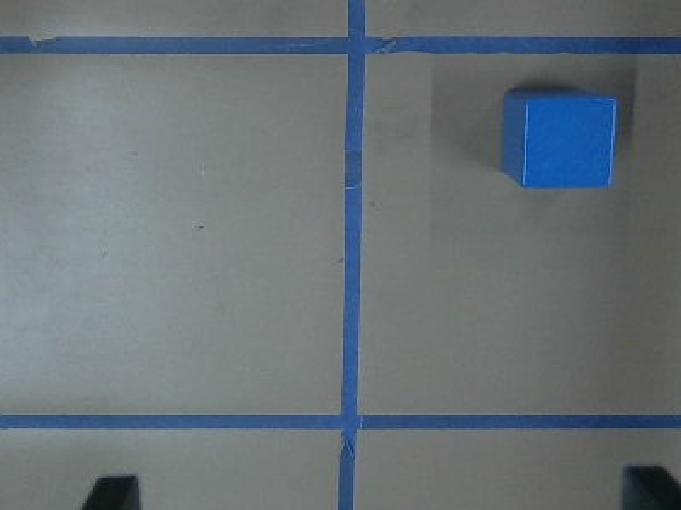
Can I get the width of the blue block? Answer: Approximately 6.0 cm.
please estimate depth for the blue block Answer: Approximately 42.2 cm.
